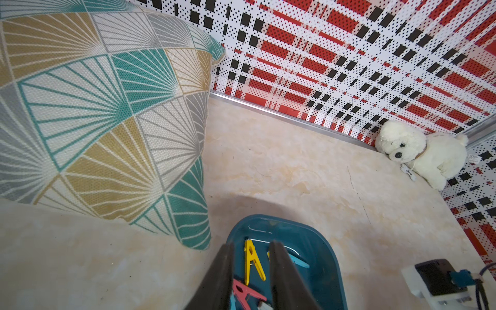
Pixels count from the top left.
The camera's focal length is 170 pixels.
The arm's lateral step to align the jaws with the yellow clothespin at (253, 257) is 5 millimeters to the right.
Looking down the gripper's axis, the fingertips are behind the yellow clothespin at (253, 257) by 110 millimeters.
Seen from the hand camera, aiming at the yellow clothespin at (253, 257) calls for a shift down.
